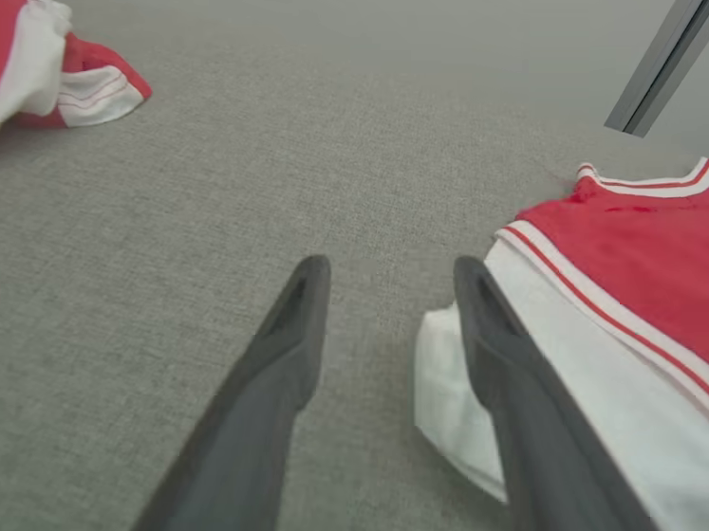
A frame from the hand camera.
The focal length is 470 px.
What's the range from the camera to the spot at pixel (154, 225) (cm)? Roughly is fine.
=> It's 19cm away.
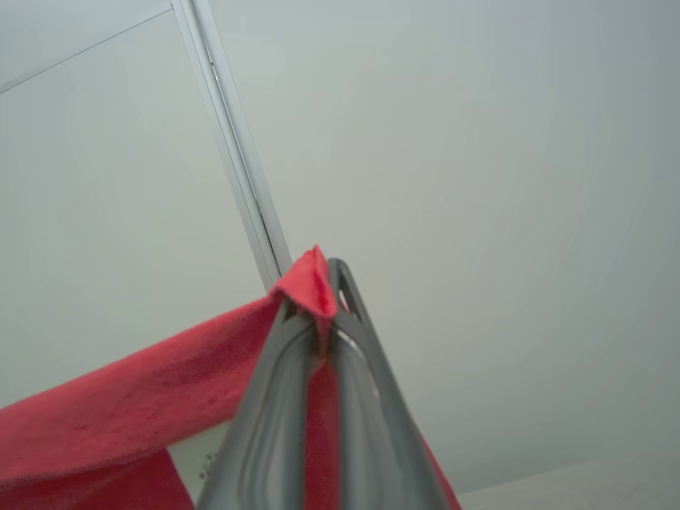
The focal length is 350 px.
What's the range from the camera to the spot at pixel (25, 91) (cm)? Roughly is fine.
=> It's 80cm away.
